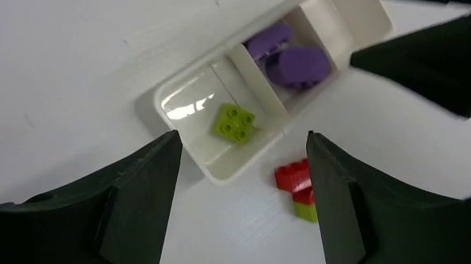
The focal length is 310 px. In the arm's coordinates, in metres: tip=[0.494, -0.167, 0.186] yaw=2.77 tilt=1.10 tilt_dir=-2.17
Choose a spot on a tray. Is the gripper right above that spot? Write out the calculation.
Tray: at (360, 6)
Going straight down, the gripper lands at: (188, 148)
Error right in the image: about 0.203 m
Error up in the image: about 0.170 m
Image right, in the arm's axes = (cos(yaw), sin(yaw)) = (cos(2.77), sin(2.77)) = (-0.932, 0.363)
Image up, in the arm's axes = (-sin(yaw), cos(yaw)) = (-0.363, -0.932)
Move = error right * image right + error up * image up = 0.203 * (-0.932, 0.363) + 0.170 * (-0.363, -0.932) = (-0.251, -0.085) m
Goal = tip + move = (0.494, -0.167) + (-0.251, -0.085) = (0.243, -0.252) m
Length of the move = sqrt((-0.251)^2 + (-0.085)^2) = 0.265 m
Lined up (within 0.02 m)? 0.265 >= 0.02, so no
